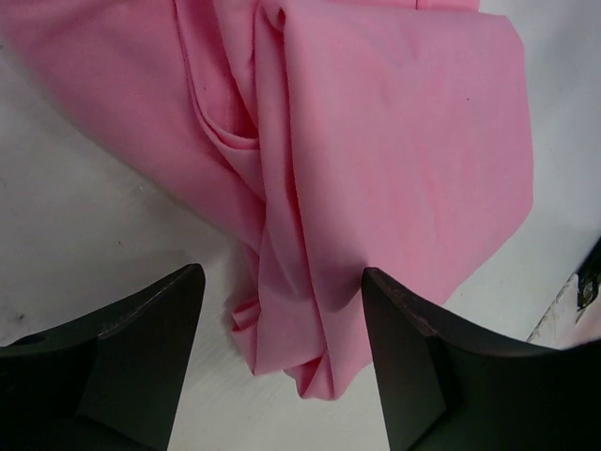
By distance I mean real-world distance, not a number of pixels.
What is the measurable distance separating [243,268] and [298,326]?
38mm

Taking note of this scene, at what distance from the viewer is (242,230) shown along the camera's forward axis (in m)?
0.16

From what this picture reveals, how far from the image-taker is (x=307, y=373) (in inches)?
7.37

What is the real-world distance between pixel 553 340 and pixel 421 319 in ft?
1.92

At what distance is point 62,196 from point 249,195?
0.221ft

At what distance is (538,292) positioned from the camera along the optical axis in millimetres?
449

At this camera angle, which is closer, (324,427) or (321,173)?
(321,173)

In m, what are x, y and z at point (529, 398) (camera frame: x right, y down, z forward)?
(0.032, 0.023, 0.050)

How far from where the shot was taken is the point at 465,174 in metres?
0.20

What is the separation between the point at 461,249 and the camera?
21.6 centimetres

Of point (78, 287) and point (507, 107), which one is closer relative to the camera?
point (78, 287)

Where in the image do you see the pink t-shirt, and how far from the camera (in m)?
(376,141), 0.151 m

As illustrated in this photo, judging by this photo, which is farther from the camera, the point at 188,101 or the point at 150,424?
the point at 188,101

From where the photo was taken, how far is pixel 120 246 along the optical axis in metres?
0.14

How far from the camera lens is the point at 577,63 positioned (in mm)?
344

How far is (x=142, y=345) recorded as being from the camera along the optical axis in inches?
3.63

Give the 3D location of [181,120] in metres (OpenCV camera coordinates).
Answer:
(-0.043, -0.041, 0.135)

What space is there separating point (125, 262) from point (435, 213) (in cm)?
14.9
